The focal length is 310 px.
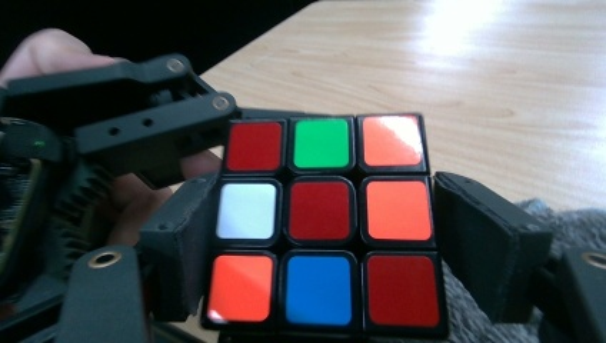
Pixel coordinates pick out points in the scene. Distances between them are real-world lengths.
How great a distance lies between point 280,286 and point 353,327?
18mm

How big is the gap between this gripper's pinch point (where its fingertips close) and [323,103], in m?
0.242

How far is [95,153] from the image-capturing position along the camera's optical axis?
9.3 centimetres

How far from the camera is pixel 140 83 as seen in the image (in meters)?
0.102

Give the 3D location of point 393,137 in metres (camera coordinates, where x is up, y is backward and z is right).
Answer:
(0.009, -0.083, 0.025)

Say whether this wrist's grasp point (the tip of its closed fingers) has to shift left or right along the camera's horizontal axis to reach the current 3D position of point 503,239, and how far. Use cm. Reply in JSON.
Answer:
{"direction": "right", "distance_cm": 3.3}

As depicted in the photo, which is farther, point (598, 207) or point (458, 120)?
point (458, 120)

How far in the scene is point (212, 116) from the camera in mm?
101

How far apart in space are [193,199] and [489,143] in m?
0.238

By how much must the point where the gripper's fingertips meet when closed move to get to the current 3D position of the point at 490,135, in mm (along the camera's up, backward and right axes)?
(35, -130, 140)

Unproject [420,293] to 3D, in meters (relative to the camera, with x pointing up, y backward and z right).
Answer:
(-0.027, -0.067, 0.026)

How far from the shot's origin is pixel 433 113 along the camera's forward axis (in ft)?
0.917

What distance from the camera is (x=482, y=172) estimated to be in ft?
0.723

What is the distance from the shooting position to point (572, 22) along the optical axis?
323 mm

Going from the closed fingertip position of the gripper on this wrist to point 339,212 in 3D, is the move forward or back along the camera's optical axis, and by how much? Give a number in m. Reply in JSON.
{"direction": "back", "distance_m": 0.036}

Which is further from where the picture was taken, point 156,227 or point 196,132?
point 196,132

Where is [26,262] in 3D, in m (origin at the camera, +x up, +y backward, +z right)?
(-0.024, -0.080, -0.071)

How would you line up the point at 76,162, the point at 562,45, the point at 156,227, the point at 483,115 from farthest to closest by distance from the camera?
the point at 562,45 → the point at 483,115 → the point at 76,162 → the point at 156,227

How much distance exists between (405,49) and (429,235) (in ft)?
1.179

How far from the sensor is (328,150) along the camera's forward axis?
0.271 ft

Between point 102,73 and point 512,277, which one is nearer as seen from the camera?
point 512,277

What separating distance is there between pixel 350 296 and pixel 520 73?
31.5 cm

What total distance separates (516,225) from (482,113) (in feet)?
0.773

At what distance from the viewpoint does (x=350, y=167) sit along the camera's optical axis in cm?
8.0

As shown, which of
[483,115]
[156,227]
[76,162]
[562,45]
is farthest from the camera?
[562,45]

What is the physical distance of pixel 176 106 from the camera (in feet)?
0.331

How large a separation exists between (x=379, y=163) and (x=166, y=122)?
0.067m
